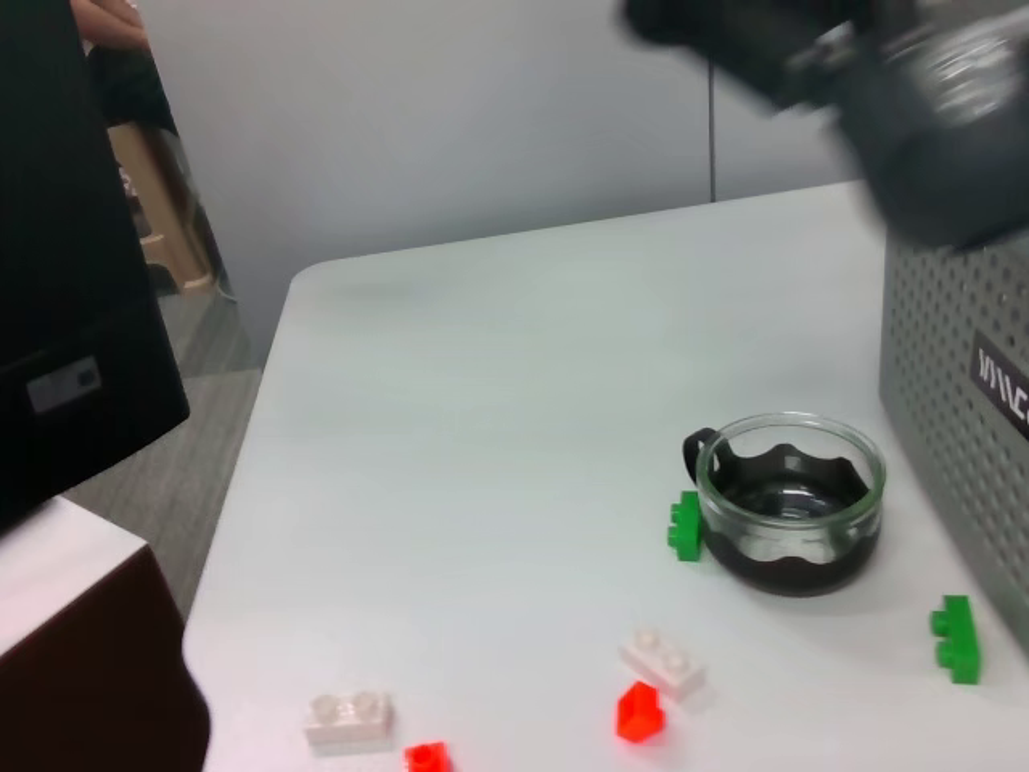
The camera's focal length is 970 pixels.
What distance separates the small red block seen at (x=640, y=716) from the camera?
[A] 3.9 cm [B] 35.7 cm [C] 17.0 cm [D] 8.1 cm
[B] 35.7 cm
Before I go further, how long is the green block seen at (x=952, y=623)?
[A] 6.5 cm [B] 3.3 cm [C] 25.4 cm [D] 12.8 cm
[B] 3.3 cm
